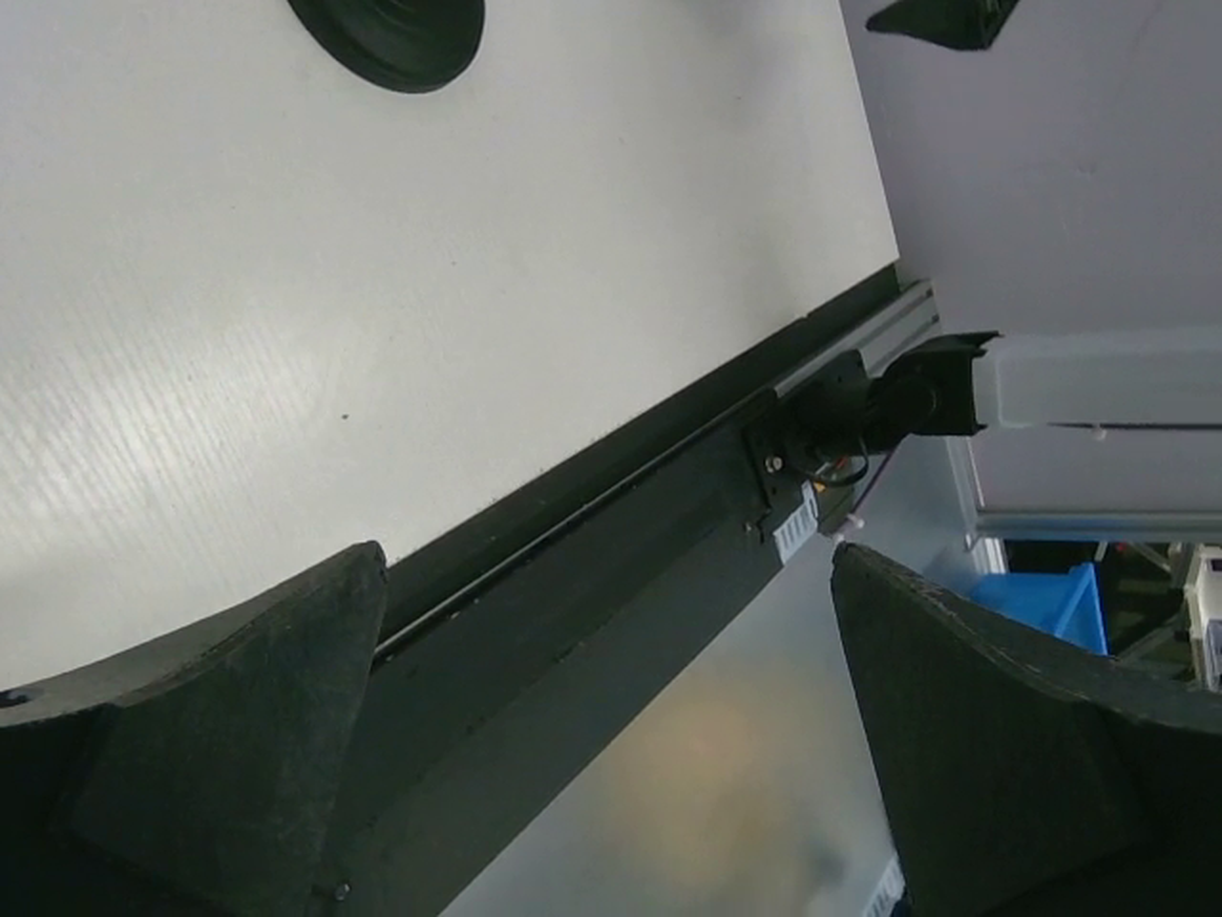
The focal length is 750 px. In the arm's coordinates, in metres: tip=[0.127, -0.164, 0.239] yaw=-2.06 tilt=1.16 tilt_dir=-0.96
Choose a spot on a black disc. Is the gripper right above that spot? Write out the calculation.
Black disc: pixel (409, 46)
Going straight down, the gripper lands at: (213, 539)
Gap right in the image ≈ 0.075 m
Gap up in the image ≈ 0.239 m
Image right, in the arm's axes = (cos(yaw), sin(yaw)) = (cos(-2.06), sin(-2.06)) = (-0.470, -0.883)
Image up, in the arm's axes = (-sin(yaw), cos(yaw)) = (0.883, -0.470)
Move = gap right · image right + gap up · image up = 0.075 · (-0.470, -0.883) + 0.239 · (0.883, -0.470) = (0.176, -0.179) m
New position = tip + move = (0.127, -0.164) + (0.176, -0.179) = (0.303, -0.343) m
Distance to move = √(0.176² + (-0.179)²) = 0.251 m
Lined up (within 0.02 m)? 0.251 ≥ 0.02, so no
